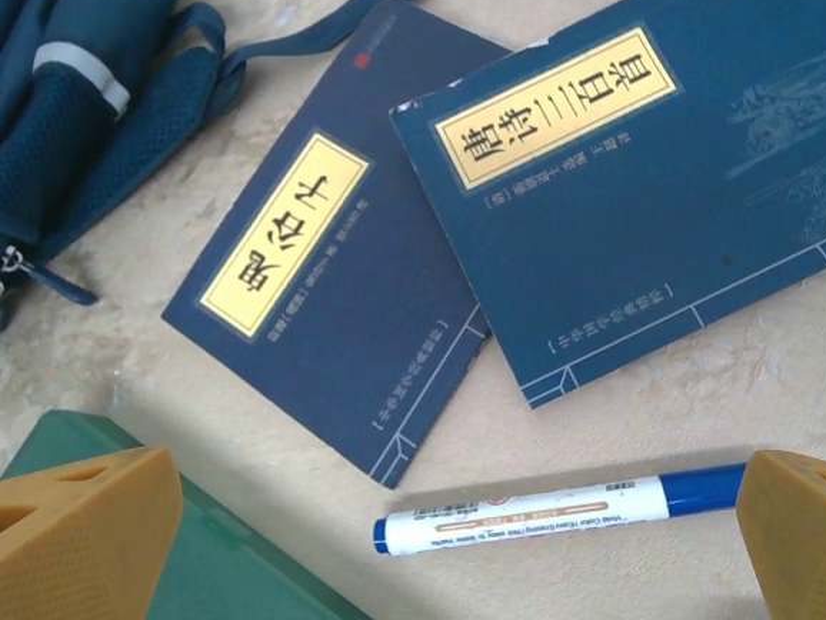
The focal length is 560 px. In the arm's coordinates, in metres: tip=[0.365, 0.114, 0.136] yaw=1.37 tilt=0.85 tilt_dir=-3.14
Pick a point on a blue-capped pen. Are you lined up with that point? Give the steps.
Blue-capped pen: at (558, 510)
Going straight down, the gripper lands at: (534, 481)
Error right in the image ≈ 0.009 m
Error up in the image ≈ -0.009 m
Image right, in the arm's axes = (cos(yaw), sin(yaw)) = (cos(1.37), sin(1.37)) = (0.199, 0.980)
Image up, in the arm's axes = (-sin(yaw), cos(yaw)) = (-0.980, 0.199)
Move = error right × image right + error up × image up = 0.009 × (0.199, 0.980) + (-0.009) × (-0.980, 0.199) = (0.011, 0.007) m
Goal = tip + move = (0.365, 0.114) + (0.011, 0.007) = (0.376, 0.121) m
Distance to move = √(0.011² + 0.007²) = 0.013 m
Lined up (within 0.02 m)? 0.013 < 0.02, so yes
